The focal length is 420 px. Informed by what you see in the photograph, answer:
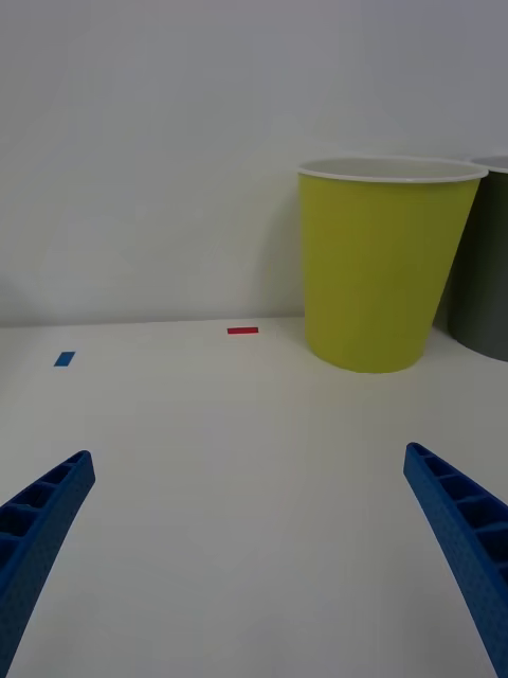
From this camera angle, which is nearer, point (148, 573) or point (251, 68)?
point (148, 573)

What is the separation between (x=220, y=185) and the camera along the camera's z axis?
0.563 meters

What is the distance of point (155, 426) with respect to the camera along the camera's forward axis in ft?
1.412

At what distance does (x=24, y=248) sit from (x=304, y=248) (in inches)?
15.81

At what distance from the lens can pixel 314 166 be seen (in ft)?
1.737

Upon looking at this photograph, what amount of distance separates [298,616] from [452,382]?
0.335 metres

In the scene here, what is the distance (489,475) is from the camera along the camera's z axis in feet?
1.193

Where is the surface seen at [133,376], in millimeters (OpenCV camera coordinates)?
(-147, 44, 517)

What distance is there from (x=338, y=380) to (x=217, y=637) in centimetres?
30.7

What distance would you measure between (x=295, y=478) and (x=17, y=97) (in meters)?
0.550

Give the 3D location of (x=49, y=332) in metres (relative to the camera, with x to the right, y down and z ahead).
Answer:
(-0.309, -0.014, 0.630)

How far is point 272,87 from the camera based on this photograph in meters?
0.511

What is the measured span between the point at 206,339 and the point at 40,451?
0.265 metres

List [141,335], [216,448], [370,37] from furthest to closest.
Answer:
[141,335]
[370,37]
[216,448]

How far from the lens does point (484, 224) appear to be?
1.599 ft

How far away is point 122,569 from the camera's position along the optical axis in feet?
0.950

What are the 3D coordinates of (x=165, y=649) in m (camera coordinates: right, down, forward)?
(-0.052, 0.183, 0.245)

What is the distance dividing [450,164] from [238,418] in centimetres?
39.7

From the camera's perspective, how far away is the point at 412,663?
237 mm

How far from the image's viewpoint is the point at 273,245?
1.983 feet

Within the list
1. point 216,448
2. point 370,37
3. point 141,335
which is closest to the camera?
point 216,448

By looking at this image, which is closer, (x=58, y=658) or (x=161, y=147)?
(x=58, y=658)

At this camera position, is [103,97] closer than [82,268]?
Yes
